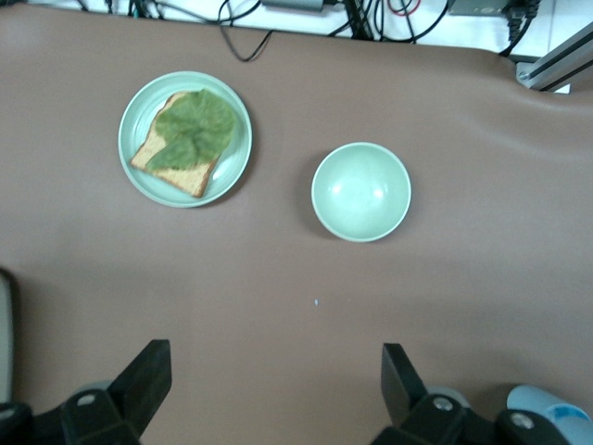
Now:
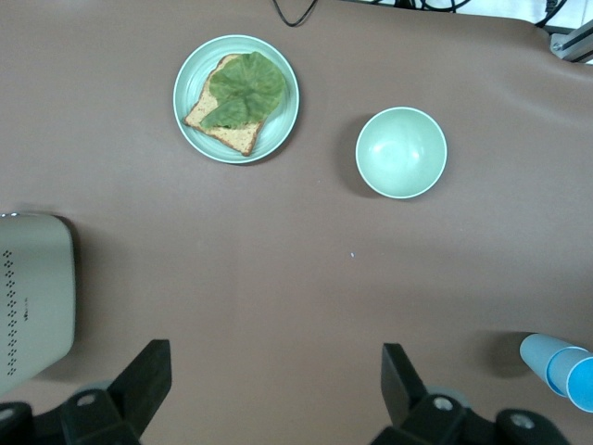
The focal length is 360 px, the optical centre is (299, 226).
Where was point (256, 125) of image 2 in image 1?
[207, 165]
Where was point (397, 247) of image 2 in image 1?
[365, 292]
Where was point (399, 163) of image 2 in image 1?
[362, 202]
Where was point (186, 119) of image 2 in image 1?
[132, 160]
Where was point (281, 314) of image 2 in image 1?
[240, 370]
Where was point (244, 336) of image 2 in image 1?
[199, 396]
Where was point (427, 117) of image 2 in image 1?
[387, 152]
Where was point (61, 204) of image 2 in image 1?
[0, 254]
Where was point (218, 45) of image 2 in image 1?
[166, 83]
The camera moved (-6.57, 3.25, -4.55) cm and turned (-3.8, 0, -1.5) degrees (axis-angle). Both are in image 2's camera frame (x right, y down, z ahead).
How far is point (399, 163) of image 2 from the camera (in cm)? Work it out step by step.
Same point in image 1: (362, 202)
Lens distortion: small
With the camera's turn undone = (362, 202) rotated by (3.8, 0, 1.5) degrees = (363, 180)
Shift in x = 363 - 399 = -36 px
Pixels from centre = 363 - 299 = 64 px
Depth = (focal length * move right - pixels from centre * move ahead) / shift = (360 * (-6.57) - 64 * (-4.55)) / (-36) = (-2365.2 - (-291.2)) / (-36) = -2074 / (-36) = 57.6 cm
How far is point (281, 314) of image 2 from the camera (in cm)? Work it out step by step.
Same point in image 1: (240, 370)
Lens distortion: small
With the camera's turn undone = (240, 370) rotated by (3.8, 0, 1.5) degrees = (238, 341)
Shift in x = 238 - 281 = -43 px
Pixels from centre = 238 - 299 = -61 px
Depth = (focal length * move right - pixels from centre * move ahead) / shift = (360 * (-6.57) - (-61) * (-4.55)) / (-43) = (-2365.2 - 277.55) / (-43) = -2642.75 / (-43) = 61.5 cm
